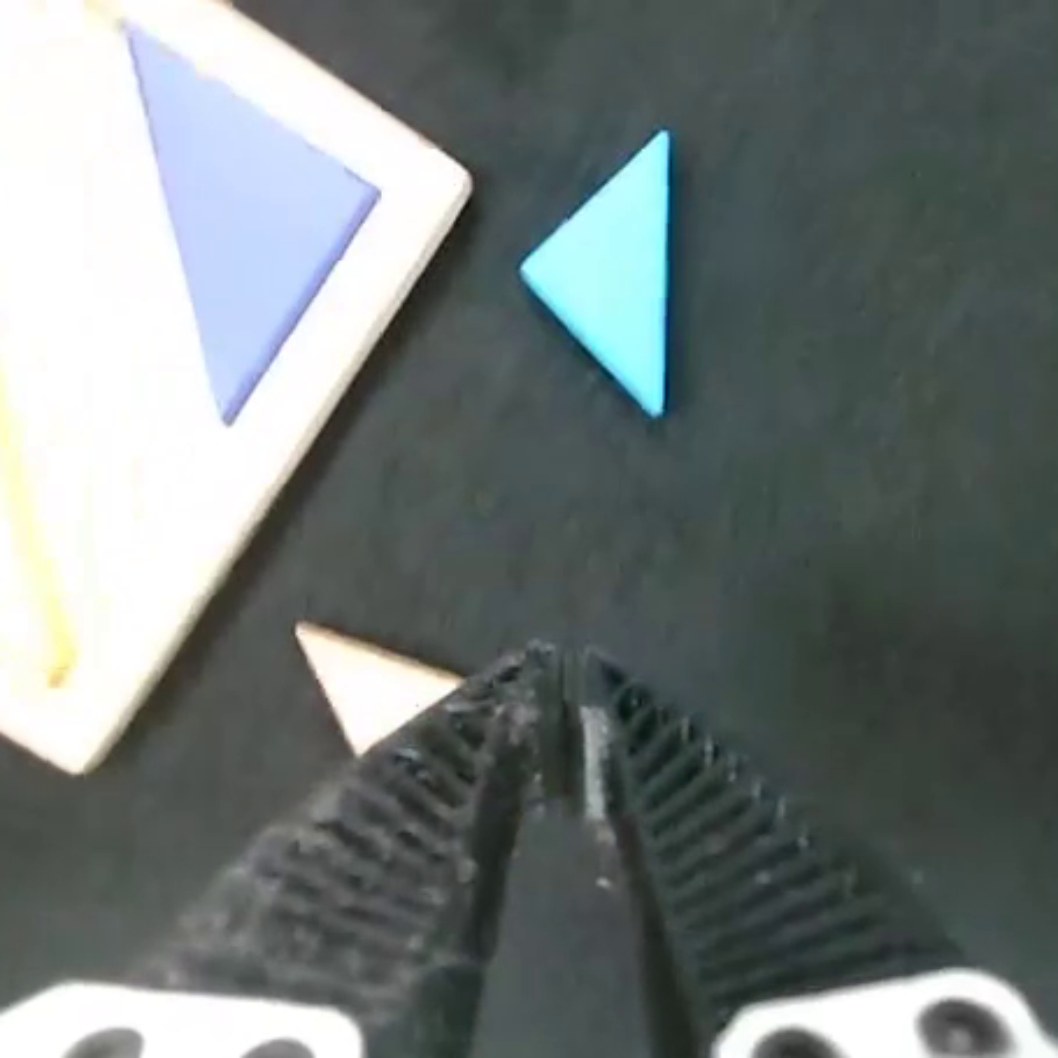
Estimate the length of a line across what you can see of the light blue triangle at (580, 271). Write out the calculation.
Actual size ≈ 2.6 cm
Endpoints: (519, 269), (670, 274)
Size in the image = √((670 - 519)² + (274 - 269)²) = 151 px
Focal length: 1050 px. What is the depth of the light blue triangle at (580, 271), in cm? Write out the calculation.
Distance from the camera = focal length × actual size / size in the image = 1050 × 2.6 / 151 = 18.1 cm
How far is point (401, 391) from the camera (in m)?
0.185
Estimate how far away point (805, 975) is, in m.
0.084
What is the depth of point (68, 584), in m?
0.176
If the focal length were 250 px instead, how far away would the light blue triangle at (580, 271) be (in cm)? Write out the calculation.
Distance from the camera = focal length × actual size / size in the image = 250 × 2.6 / 151 = 4.3 cm
